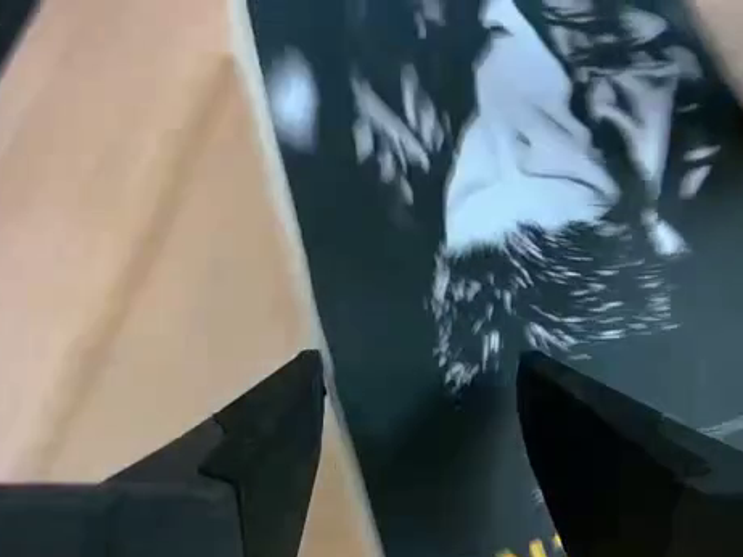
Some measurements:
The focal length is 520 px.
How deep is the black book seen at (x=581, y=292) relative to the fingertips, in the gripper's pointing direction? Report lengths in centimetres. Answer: Close to 2.7 cm.
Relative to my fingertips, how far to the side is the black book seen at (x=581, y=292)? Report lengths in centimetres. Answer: 3.9 cm right, approximately.
